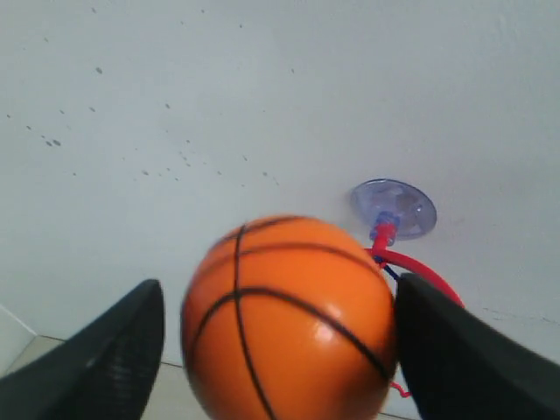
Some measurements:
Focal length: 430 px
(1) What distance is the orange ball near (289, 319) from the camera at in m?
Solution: Maybe 0.092m.
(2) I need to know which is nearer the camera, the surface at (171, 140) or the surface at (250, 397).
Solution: That would be the surface at (250, 397).
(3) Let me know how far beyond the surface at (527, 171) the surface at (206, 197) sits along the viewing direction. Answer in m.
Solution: Looks like 0.102m.
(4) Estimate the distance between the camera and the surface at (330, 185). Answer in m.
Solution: Roughly 0.219m from the viewpoint.
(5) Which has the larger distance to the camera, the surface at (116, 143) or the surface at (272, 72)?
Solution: Looks like the surface at (116, 143).
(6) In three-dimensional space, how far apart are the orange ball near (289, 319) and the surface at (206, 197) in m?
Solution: It's about 0.188m.
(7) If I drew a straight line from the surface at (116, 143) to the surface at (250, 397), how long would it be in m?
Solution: My estimate is 0.221m.
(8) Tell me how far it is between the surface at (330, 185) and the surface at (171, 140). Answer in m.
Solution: Around 0.097m, point to point.
